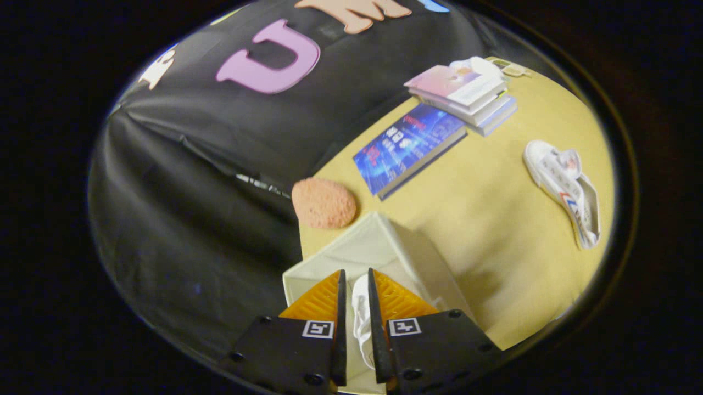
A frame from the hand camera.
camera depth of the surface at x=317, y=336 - 6 cm.
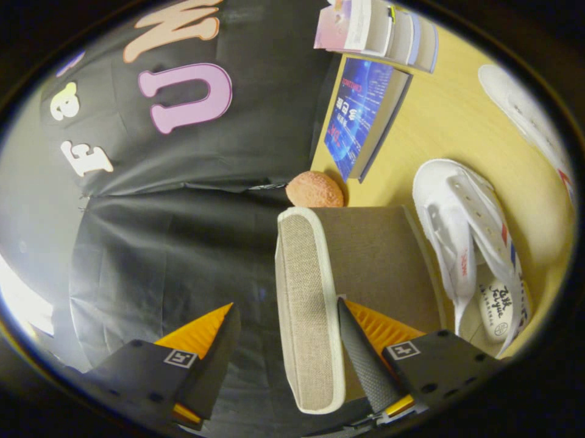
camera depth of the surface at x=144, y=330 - 48 cm.
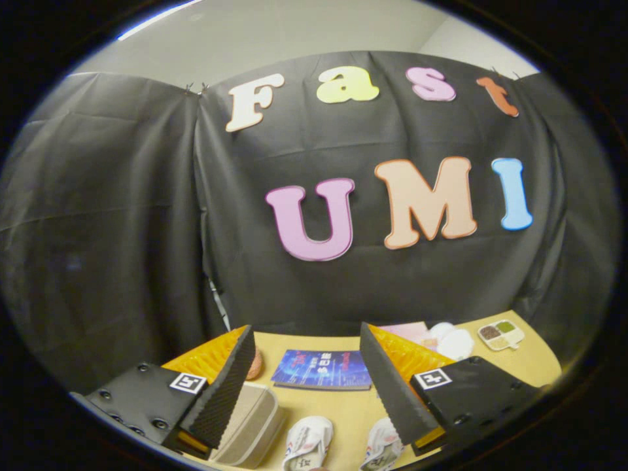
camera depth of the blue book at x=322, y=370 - 45 cm.
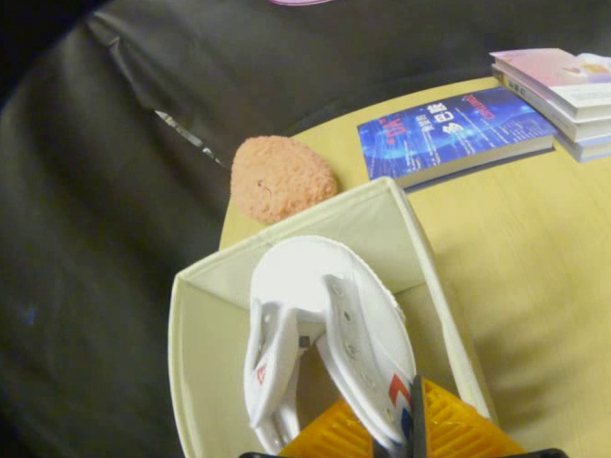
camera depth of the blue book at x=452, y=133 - 35 cm.
